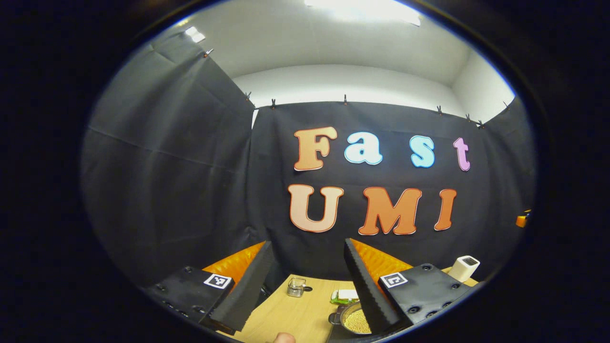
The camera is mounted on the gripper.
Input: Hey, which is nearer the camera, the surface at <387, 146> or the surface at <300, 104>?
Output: The surface at <387, 146>
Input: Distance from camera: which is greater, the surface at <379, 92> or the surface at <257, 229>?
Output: The surface at <379, 92>
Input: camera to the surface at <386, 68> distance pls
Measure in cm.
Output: Around 127.4 cm
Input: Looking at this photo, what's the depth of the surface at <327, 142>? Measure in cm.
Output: Around 91.2 cm
